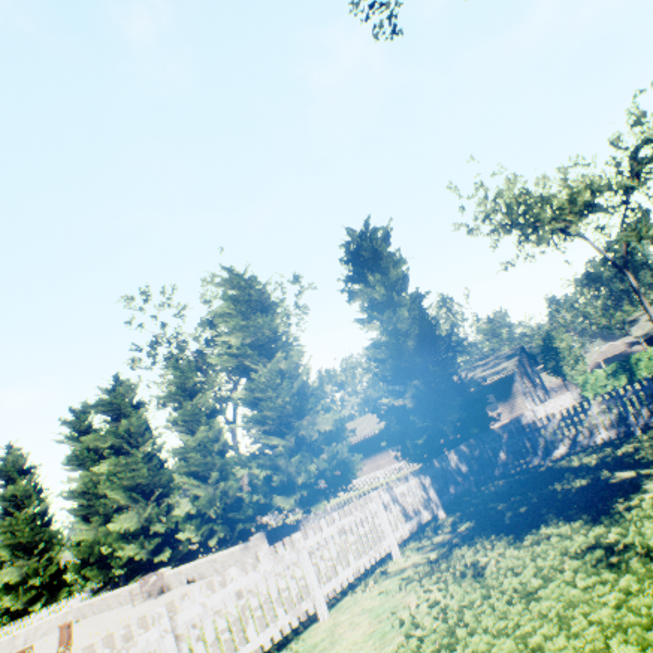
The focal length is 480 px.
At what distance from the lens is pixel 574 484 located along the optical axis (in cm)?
937

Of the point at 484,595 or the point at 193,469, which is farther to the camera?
the point at 193,469

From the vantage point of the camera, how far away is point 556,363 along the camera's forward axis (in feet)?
155

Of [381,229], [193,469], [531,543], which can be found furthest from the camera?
[193,469]

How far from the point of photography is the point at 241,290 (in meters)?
23.8

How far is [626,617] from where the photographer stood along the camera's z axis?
3678mm

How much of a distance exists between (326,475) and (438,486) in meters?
10.3

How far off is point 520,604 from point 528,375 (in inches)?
1546

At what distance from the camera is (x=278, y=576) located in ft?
24.2

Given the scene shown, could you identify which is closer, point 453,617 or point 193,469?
point 453,617

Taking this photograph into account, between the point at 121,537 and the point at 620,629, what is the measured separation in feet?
91.3

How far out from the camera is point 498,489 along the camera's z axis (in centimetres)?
1285

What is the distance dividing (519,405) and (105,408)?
28.8 m

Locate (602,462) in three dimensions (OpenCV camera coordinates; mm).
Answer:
(6348, 3134, 10177)

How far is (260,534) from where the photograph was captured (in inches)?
766

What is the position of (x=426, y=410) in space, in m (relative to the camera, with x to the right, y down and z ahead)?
(4.16, 3.48, 19.09)

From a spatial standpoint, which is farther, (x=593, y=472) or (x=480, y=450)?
(x=480, y=450)

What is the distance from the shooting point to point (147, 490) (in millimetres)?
27226

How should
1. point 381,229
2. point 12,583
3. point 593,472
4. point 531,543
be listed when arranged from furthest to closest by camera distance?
point 12,583 > point 381,229 > point 593,472 > point 531,543

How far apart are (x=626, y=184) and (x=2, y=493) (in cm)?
4627

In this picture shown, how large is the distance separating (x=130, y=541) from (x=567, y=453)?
73.6ft

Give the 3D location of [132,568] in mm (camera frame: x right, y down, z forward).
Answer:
(-10245, 13035, 26065)

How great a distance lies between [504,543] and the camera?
733 centimetres
